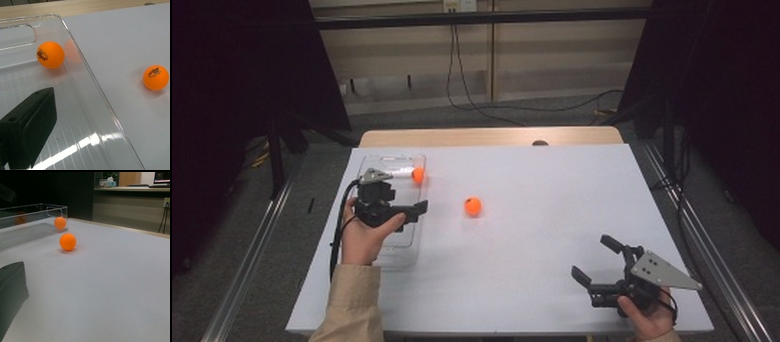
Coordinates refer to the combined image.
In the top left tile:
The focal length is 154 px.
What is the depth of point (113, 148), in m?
0.195
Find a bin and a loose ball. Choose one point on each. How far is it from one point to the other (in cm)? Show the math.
Bin: at (6, 86), depth ~ 22.0 cm
Loose ball: at (156, 77), depth ~ 22.8 cm
Difference across the image ~ 21.8 cm
Depth difference = 22.8 - 22.0 = 0.8 cm
Total distance = sqrt(difference across the image**2 + depth difference**2) = sqrt(21.8**2 + 0.8**2) = 21.8 cm
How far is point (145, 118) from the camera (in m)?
0.225
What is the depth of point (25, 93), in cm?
21.9
